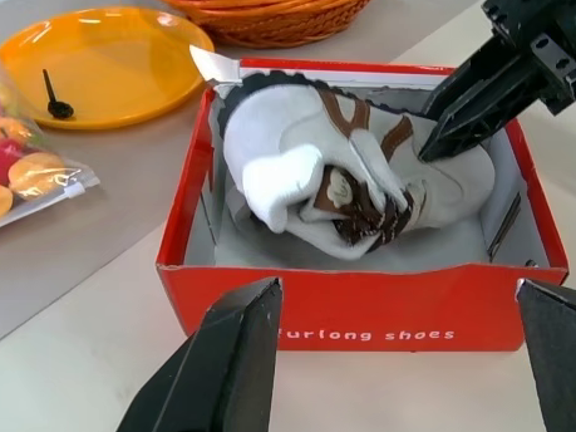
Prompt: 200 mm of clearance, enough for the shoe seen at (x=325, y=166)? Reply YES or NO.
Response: YES

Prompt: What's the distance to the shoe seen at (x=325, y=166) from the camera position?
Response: The picture puts the shoe seen at (x=325, y=166) at a depth of 240 mm.

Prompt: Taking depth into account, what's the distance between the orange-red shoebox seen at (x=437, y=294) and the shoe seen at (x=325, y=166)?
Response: Taking depth into account, the orange-red shoebox seen at (x=437, y=294) and the shoe seen at (x=325, y=166) are 82 mm apart.

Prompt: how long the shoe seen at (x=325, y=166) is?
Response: The real-world length of the shoe seen at (x=325, y=166) comes to approximately 150 mm.

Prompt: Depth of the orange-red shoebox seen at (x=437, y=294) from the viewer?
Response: The distance from the camera to the orange-red shoebox seen at (x=437, y=294) is 234 mm.

